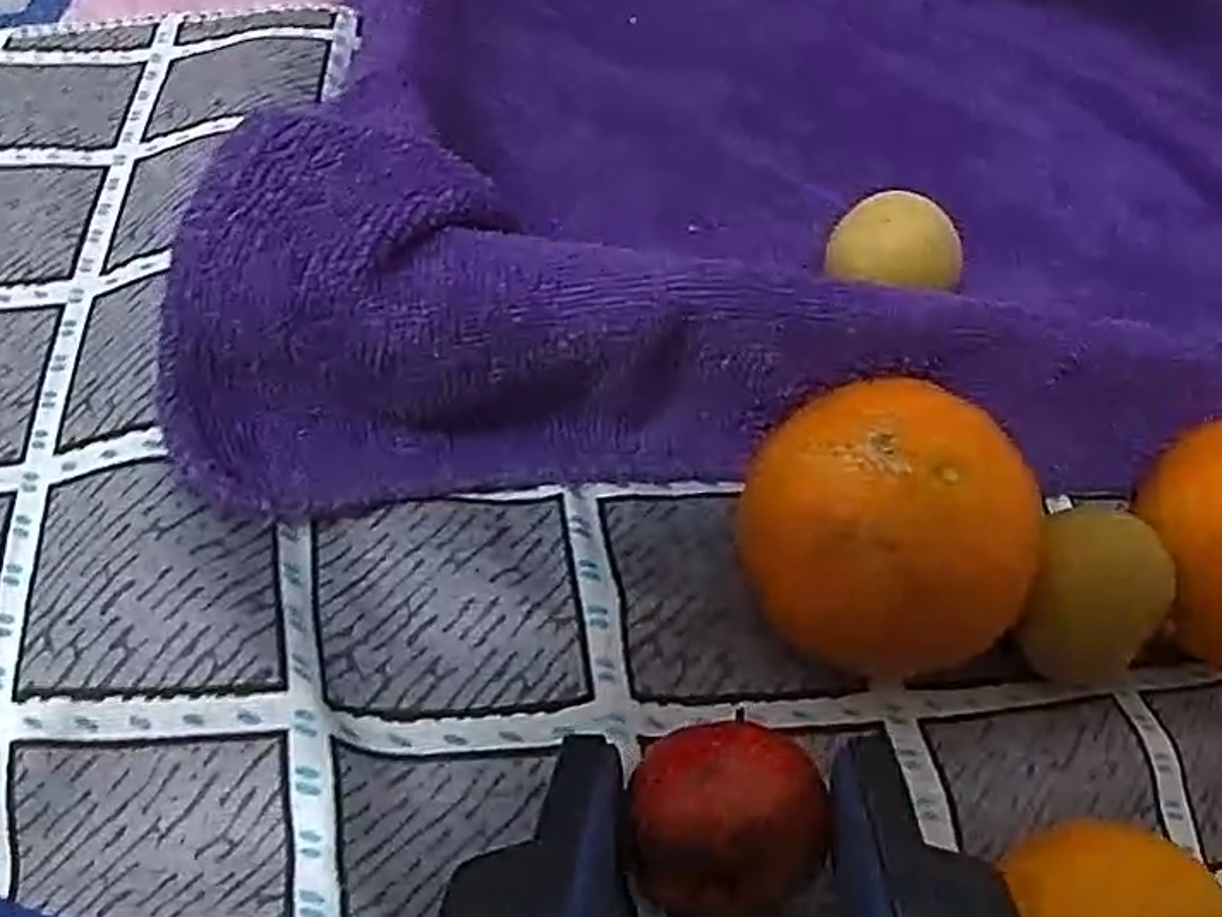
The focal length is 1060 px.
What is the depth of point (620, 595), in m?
0.14
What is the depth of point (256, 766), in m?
0.11
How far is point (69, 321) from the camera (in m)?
0.14
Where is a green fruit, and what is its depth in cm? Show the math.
Location: (1097, 593)
Opposite edges: (1075, 683), (1122, 509)
Apparent size = sqrt((1122 - 1075)^2 + (683 - 509)^2) = 180 px
Actual size ≈ 2.7 cm
Distance from the camera = focal length * actual size / apparent size = 1060 * 2.7 / 180 = 15.9 cm
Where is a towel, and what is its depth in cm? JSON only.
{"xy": [828, 81], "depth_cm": 24.2}
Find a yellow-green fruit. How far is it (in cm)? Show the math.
Location: (893, 241)
Opposite edges: (833, 231), (961, 247)
Apparent size = sqrt((961 - 833)^2 + (247 - 231)^2) = 129 px
Actual size ≈ 2.3 cm
Distance from the camera = focal length * actual size / apparent size = 1060 * 2.3 / 129 = 18.9 cm
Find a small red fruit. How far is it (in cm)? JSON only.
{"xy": [730, 821], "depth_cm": 11.1}
